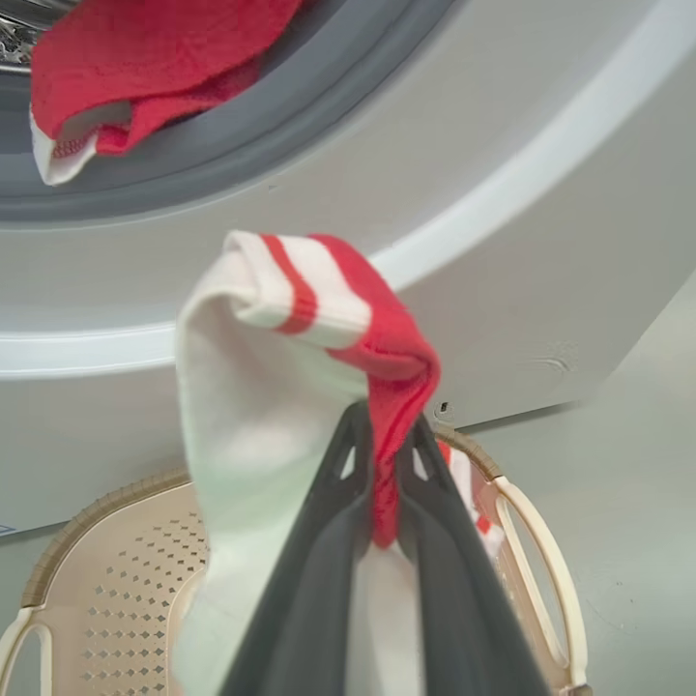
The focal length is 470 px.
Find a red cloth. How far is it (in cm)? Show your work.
Pixel: (158, 54)
Opposite edges: (32, 77), (257, 77)
Apparent size = 257 - 32 = 225 px
Real size ≈ 7.3 cm
Depth = focal length × real size / apparent size = 470 × 7.3 / 225 = 15.2 cm
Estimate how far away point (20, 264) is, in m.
0.19
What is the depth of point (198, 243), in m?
0.21
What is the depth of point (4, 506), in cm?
30.7
